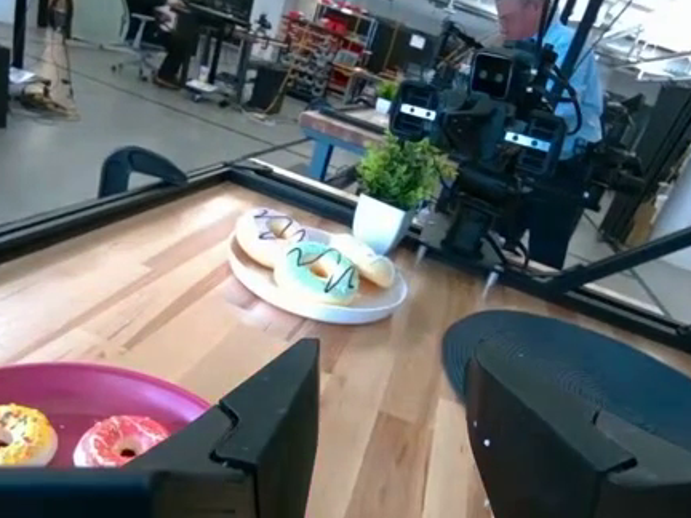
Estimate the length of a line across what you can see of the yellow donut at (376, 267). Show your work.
Real size ≈ 8.3 cm
Opposite edges: (330, 238), (394, 279)
Size in the image = √((394 - 330)² + (279 - 238)²) = 76 px
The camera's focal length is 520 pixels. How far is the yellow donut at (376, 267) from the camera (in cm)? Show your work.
Distance from the camera = focal length · real size / size in the image = 520 · 8.3 / 76 = 56.8 cm
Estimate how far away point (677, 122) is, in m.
2.64
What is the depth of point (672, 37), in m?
3.70
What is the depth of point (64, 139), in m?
3.50
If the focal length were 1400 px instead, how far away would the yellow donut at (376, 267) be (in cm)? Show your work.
Distance from the camera = focal length · real size / size in the image = 1400 · 8.3 / 76 = 152.9 cm
